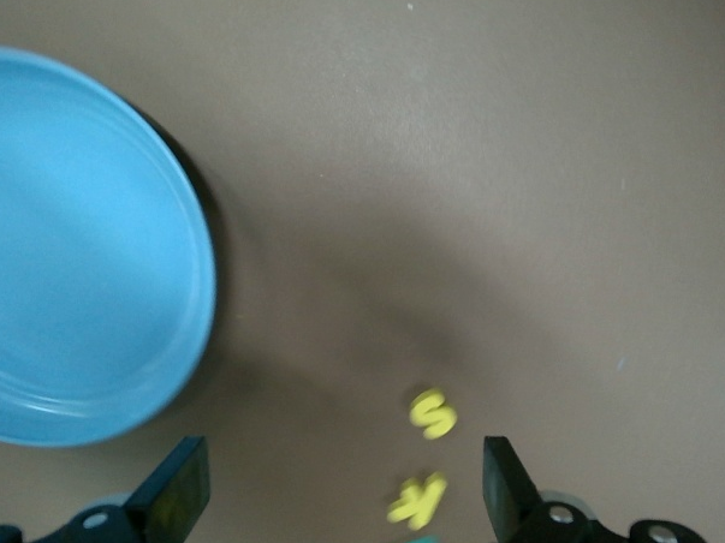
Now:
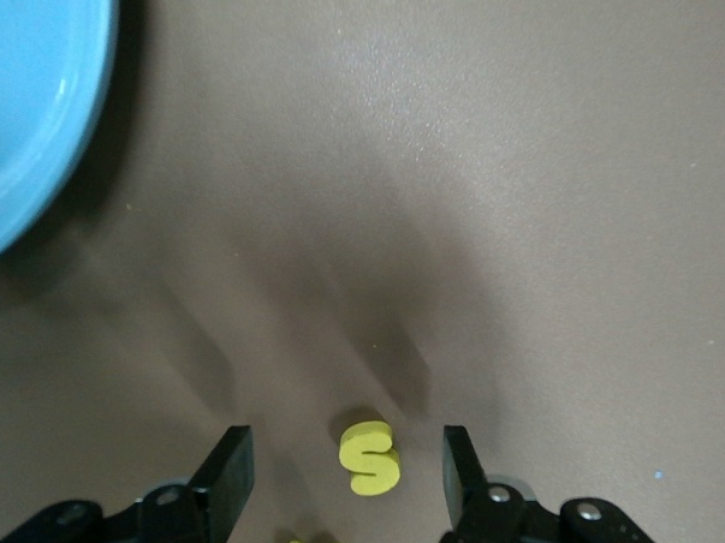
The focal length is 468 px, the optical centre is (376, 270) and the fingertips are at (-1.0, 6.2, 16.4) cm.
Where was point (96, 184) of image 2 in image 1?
[219, 310]
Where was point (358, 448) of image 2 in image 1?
[421, 411]
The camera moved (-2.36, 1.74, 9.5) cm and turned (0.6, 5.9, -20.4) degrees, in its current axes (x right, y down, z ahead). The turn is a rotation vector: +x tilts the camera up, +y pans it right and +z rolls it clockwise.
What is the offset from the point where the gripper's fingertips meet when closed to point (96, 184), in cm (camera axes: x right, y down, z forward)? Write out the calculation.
Same point in image 1: (219, 310)
Lens distortion: small
With the camera's turn undone = (219, 310) rotated by (-0.6, -5.9, 20.4) degrees = (159, 248)
Parallax in y = 248 - 184 = 64 px
Pixels from centre = 248 - 270 = -22 px
Depth = (focal length · move down - pixels from centre · move ahead) / parallax = (468 · 1.74 - (-22) · 9.5) / 64 = (814.32 - (-209)) / 64 = 1023.32 / 64 = 16.0 cm
Right of the camera = (x - centre x) · depth / focal length = (96 - 376) · 16.0 / 468 = -9.6 cm
Down from the camera = (y - centre y) · depth / focal length = (184 - 270) · 16.0 / 468 = -2.9 cm
Offset = (right, down, depth) - fingertips = (-9.6, -2.9, 16.0) - (-1.0, 6.2, 16.4) = (-8.6, -9.1, -0.4) cm
Between the fingers? no
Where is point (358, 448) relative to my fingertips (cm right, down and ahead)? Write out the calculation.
Same point in image 1: (421, 411)
Lens distortion: small
With the camera's turn undone = (421, 411) rotated by (-0.6, -5.9, 20.4) degrees = (321, 415)
Parallax in x = 321 - 358 = -37 px
Pixels from centre = 321 - 376 = -55 px
Depth = (focal length · move right - pixels from centre · move ahead) / parallax = (468 · (-2.36) - (-55) · 9.5) / (-37) = (-1104.48 - (-522.5)) / (-37) = -581.98 / (-37) = 15.7 cm
Right of the camera = (x - centre x) · depth / focal length = (358 - 376) · 15.7 / 468 = -0.6 cm
Down from the camera = (y - centre y) · depth / focal length = (448 - 270) · 15.7 / 468 = 6.0 cm
Offset = (right, down, depth) - fingertips = (-0.6, 6.0, 15.7) - (-1.0, 6.2, 16.4) = (0.4, -0.2, -0.7) cm
Between the fingers? yes
